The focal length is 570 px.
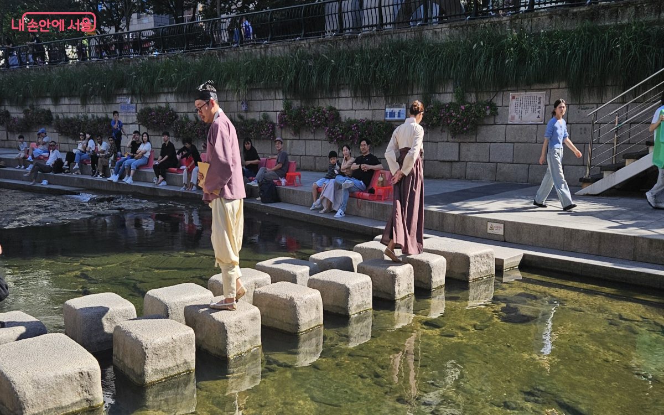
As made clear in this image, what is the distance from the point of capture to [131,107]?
2238 cm

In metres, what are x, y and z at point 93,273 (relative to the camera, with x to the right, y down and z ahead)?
(-3.10, 0.85, 7.35)

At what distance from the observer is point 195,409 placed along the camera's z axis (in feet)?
12.8

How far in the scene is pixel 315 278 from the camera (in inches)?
235

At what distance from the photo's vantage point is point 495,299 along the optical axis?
6.22 m

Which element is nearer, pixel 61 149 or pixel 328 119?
pixel 328 119

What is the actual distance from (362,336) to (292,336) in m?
0.65

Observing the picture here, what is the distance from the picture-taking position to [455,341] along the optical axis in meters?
5.03

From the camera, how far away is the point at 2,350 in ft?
13.1

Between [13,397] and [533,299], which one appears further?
[533,299]

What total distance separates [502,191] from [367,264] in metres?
5.99

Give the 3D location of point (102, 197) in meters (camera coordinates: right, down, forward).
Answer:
(-5.94, -0.25, 14.66)

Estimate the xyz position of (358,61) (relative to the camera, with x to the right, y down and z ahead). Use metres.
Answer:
(0.71, -3.94, 15.32)

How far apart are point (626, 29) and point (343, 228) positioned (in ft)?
23.0

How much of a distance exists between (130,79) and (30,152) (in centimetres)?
466

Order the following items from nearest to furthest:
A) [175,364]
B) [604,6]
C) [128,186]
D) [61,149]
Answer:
[175,364]
[604,6]
[128,186]
[61,149]

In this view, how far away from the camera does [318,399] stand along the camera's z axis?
398cm

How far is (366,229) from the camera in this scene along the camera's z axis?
977 cm

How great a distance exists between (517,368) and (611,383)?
663 mm

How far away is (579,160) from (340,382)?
9531mm

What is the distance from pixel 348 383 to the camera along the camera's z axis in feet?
13.9

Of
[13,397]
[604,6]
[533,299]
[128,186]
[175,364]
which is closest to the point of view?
[13,397]
